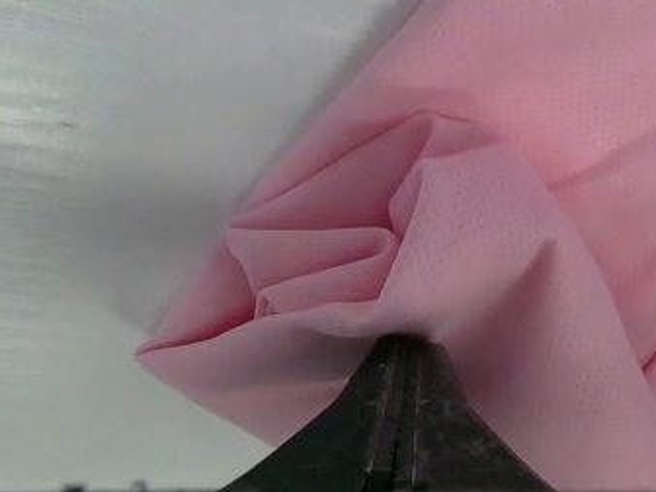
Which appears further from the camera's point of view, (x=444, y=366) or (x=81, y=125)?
(x=81, y=125)

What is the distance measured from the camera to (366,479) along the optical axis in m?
0.08

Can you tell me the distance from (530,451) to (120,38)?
4.42 inches

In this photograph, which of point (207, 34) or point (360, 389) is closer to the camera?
point (360, 389)

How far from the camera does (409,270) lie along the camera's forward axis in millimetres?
137

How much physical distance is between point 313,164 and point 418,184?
22mm

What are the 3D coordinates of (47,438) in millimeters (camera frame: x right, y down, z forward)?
(-61, 43, 178)

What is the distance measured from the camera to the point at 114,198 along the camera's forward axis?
0.510 ft

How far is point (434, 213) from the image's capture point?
14.0cm

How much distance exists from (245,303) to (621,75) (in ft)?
0.30

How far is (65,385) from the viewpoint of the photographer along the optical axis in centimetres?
17.3

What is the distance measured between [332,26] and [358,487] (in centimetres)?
9.5

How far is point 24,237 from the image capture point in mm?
157

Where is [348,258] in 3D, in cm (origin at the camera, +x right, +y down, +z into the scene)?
(0.4, 0.3, 15.4)

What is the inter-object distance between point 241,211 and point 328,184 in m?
0.02

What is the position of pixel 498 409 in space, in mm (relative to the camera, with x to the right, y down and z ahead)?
(35, 33, 151)

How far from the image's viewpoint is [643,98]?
0.503 feet

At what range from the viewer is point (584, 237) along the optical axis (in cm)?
16.5

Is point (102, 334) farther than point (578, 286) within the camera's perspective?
Yes

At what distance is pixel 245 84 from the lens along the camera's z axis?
0.488ft

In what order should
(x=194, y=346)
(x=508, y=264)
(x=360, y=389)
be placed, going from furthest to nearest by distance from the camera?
1. (x=194, y=346)
2. (x=508, y=264)
3. (x=360, y=389)

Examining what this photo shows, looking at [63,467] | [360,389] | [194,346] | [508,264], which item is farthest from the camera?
[63,467]

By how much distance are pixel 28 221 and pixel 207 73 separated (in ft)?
0.15
